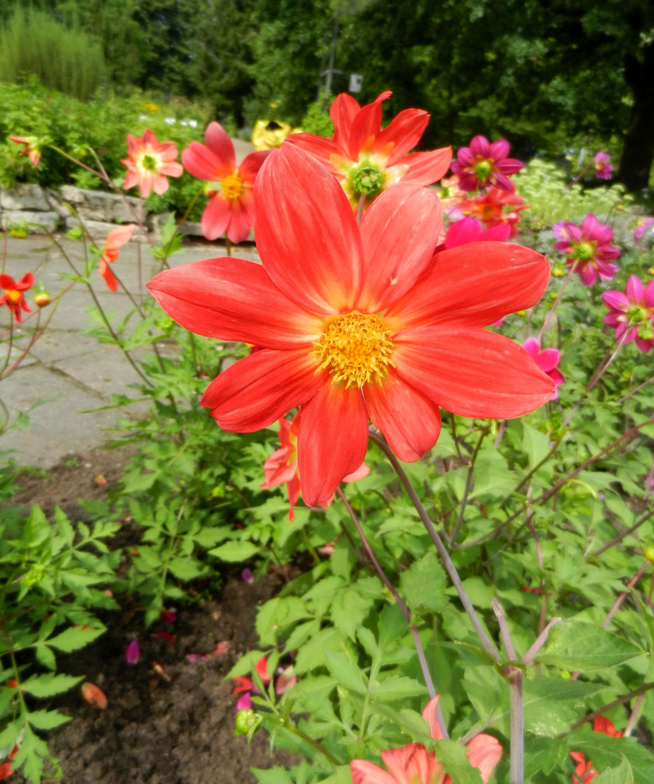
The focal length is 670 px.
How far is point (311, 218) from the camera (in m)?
0.158
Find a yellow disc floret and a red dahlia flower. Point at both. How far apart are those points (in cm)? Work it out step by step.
Yellow disc floret: pixel (355, 348), depth ≈ 16.9 cm
Red dahlia flower: pixel (358, 322), depth ≈ 17.1 cm
Offset in the image plane ≈ 0.7 cm
Depth offset = 17.1 - 16.9 = 0.2 cm
Total distance = sqrt(offset in the image plane^2 + depth offset^2) = sqrt(0.7^2 + 0.2^2) = 0.7 cm
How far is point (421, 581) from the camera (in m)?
0.216
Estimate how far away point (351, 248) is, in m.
0.162
